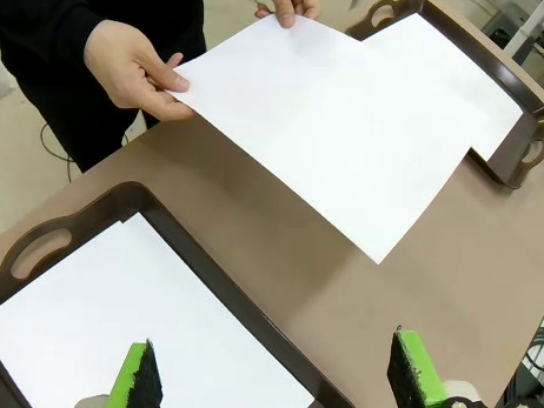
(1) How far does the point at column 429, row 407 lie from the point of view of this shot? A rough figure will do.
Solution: 10cm.
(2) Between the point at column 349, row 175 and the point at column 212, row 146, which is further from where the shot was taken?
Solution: The point at column 212, row 146.
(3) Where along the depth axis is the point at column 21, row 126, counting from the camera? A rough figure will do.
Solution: 147cm.
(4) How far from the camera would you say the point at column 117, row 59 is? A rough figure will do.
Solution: 36cm.
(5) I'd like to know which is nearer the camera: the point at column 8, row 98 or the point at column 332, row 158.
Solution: The point at column 332, row 158.
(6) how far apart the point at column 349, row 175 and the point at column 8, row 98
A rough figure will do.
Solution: 170cm.
